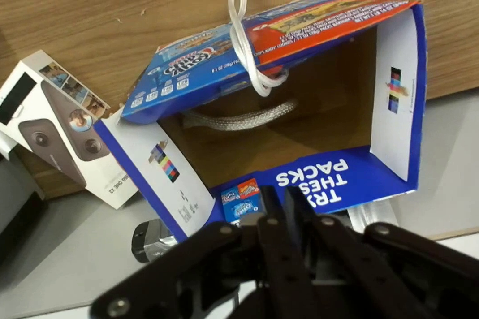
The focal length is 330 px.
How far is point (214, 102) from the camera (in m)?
0.497
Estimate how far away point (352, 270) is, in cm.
9.2
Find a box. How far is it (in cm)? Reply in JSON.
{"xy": [337, 149], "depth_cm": 36.6}
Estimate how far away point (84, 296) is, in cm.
41.0
